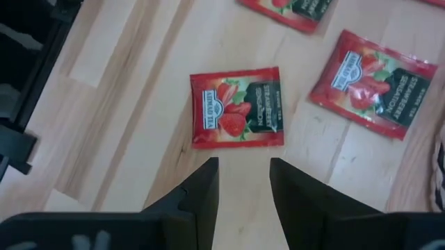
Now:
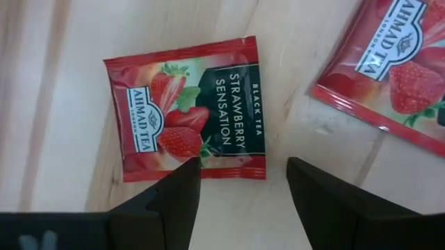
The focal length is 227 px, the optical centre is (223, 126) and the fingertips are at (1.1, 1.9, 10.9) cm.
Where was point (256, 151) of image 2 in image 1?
[277, 129]
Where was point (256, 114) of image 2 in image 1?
[278, 108]
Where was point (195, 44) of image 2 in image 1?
[244, 68]
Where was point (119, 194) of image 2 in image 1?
[185, 160]
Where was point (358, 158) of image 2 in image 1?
[336, 136]
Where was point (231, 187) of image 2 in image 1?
[261, 153]
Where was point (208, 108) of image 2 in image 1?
[251, 103]
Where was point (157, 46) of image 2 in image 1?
[222, 69]
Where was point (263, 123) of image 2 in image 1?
[282, 113]
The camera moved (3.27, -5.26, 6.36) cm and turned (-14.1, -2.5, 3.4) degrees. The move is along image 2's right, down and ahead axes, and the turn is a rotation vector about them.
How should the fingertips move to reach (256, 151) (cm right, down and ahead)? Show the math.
Same point in image 1: (277, 129)
Lens distortion: small
Without the rotation = (277, 129) rotated by (14.1, 2.5, -3.4) degrees = (288, 68)
Disparity in y = 68 - 151 = -83 px
Pixels from centre = 68 - 126 = -58 px
Depth = (focal length * move down - pixels from centre * move ahead) / disparity = (227 * (-5.26) - (-58) * 6.36) / (-83) = (-1194.02 - (-368.88)) / (-83) = -825.14 / (-83) = 9.9 cm
Right of the camera = (x - centre x) * depth / focal length = (256 - 223) * 9.9 / 227 = 1.4 cm
Down from the camera = (y - centre y) * depth / focal length = (151 - 126) * 9.9 / 227 = 1.1 cm
Offset = (right, down, depth) - fingertips = (1.4, 1.1, 9.9) - (1.1, 1.9, 10.9) = (0.3, -0.8, -1.0) cm
Is that point where the fingertips would close? maybe
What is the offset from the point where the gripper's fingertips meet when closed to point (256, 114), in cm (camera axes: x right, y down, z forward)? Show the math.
Same point in image 1: (278, 108)
Lens distortion: small
Without the rotation = (278, 108) rotated by (14.1, 2.5, -3.4) degrees = (289, 45)
Disparity in y = 45 - 114 = -69 px
Pixels from centre = 45 - 126 = -81 px
Depth = (focal length * move down - pixels from centre * move ahead) / disparity = (227 * (-5.26) - (-81) * 6.36) / (-69) = (-1194.02 - (-515.16)) / (-69) = -678.86 / (-69) = 9.8 cm
Right of the camera = (x - centre x) * depth / focal length = (256 - 223) * 9.8 / 227 = 1.4 cm
Down from the camera = (y - centre y) * depth / focal length = (114 - 126) * 9.8 / 227 = -0.5 cm
Offset = (right, down, depth) - fingertips = (1.4, -0.5, 9.8) - (1.1, 1.9, 10.9) = (0.3, -2.4, -1.1) cm
Is that point where the fingertips would close? no
